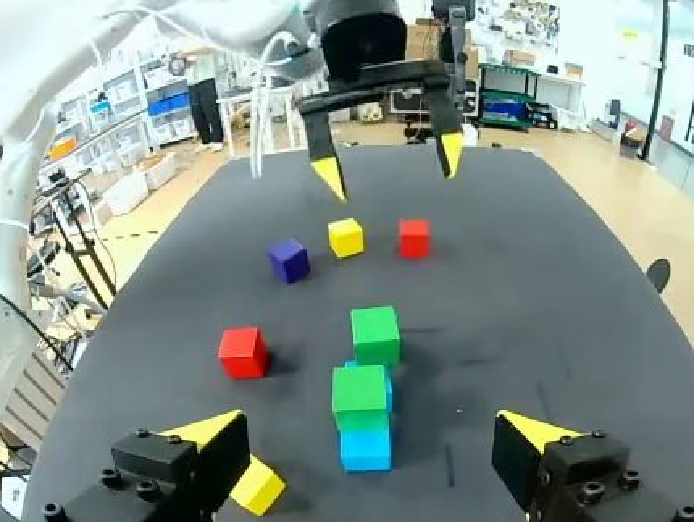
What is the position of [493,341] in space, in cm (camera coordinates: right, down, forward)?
(12.5, 6.8, 26.8)

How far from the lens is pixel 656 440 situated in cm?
15.9

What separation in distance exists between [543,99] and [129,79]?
534.9 cm

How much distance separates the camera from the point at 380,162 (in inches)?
23.75

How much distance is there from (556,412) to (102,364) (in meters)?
0.429

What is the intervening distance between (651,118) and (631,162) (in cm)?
72.1

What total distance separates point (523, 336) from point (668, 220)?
9.635ft

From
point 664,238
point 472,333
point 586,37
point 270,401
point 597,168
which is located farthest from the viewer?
point 586,37

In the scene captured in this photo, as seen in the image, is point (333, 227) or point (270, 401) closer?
point (270, 401)

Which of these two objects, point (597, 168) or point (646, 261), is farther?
point (597, 168)

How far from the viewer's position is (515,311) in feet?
0.962

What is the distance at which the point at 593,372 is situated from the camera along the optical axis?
0.225 metres

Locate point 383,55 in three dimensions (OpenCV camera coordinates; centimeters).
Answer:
(2.5, -17.2, 24.7)

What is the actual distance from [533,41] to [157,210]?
4530 millimetres

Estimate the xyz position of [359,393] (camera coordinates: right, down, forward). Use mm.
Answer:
(6, 73, 179)

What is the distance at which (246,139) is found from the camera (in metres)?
3.379

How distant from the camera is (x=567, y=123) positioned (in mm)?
3518

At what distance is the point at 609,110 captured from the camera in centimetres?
336.3

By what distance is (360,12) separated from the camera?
196 millimetres

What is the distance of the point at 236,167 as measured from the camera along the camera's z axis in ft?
2.182

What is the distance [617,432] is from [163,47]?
4.812 meters

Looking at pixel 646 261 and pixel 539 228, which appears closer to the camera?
pixel 539 228

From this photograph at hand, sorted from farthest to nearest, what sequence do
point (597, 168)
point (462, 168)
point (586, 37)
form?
point (586, 37) > point (597, 168) > point (462, 168)
